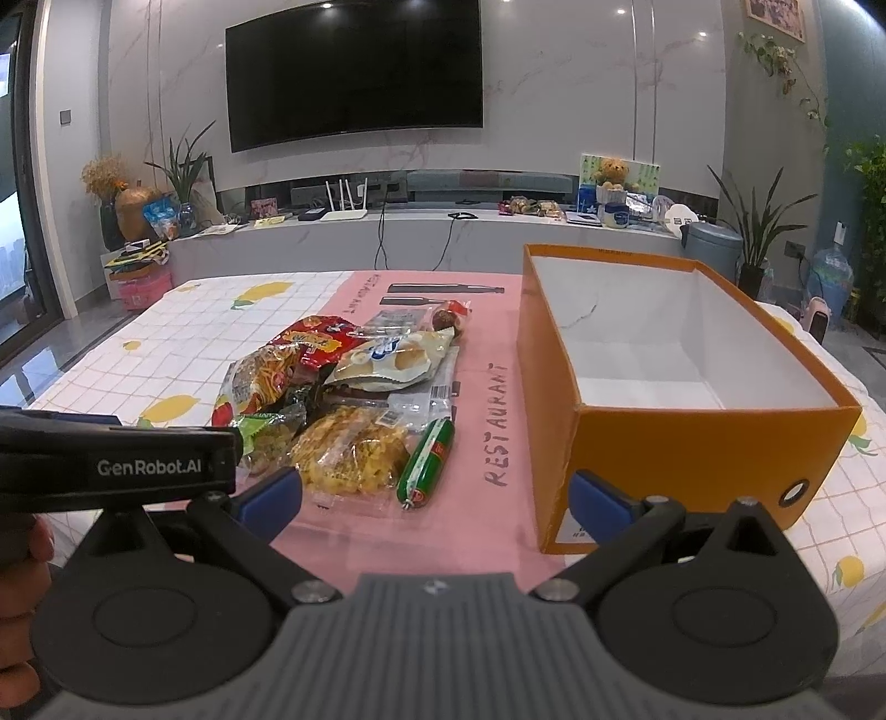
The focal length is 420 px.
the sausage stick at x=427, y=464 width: 23 millimetres
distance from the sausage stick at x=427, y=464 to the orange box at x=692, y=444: 168 millimetres
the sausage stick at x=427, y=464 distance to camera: 275 millimetres
